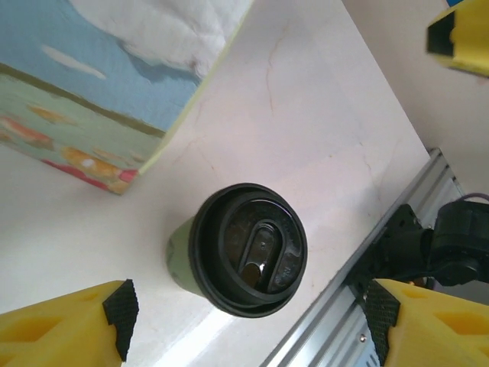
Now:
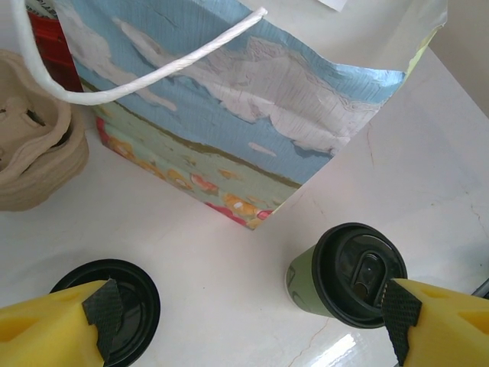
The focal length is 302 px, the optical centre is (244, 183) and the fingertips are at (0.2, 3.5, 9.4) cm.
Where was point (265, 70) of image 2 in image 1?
out of view
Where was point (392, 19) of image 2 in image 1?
out of view
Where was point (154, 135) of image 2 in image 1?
out of view
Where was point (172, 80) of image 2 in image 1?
out of view
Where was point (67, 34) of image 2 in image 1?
out of view
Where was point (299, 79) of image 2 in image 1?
out of view
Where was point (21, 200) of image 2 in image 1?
out of view
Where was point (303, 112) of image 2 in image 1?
out of view
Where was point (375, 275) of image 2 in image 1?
[270, 250]
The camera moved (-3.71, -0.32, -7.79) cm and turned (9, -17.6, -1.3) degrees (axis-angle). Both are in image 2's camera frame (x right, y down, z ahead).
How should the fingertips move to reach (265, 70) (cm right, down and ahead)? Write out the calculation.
Same point in image 1: out of view, so can't triangulate
Estimated depth ≈ 14.6 cm
Right of the camera = (x - centre x) · depth / focal length = (265 - 244) · 14.6 / 302 = 1.0 cm
Down from the camera = (y - centre y) · depth / focal length = (70 - 183) · 14.6 / 302 = -5.5 cm
Offset = (right, down, depth) - fingertips = (1.0, -5.5, 14.6) - (0.2, 3.5, 9.4) = (0.8, -9.0, 5.2) cm
Would closing now pinch that exact spot? no
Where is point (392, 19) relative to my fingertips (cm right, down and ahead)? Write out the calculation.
Same point in image 1: out of view, so can't triangulate
Estimated depth ≈ 18.6 cm
Right of the camera = (x - centre x) · depth / focal length = (392 - 244) · 18.6 / 302 = 9.1 cm
Down from the camera = (y - centre y) · depth / focal length = (19 - 183) · 18.6 / 302 = -10.1 cm
Offset = (right, down, depth) - fingertips = (9.1, -10.1, 18.6) - (0.2, 3.5, 9.4) = (8.9, -13.6, 9.2) cm
Would closing now pinch that exact spot? no
